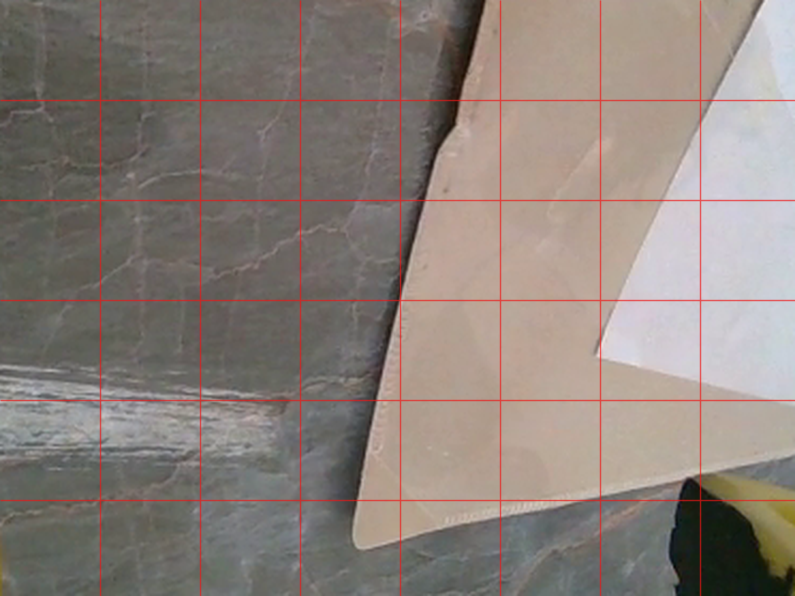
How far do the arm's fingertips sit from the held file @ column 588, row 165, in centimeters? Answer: 12.0 centimetres
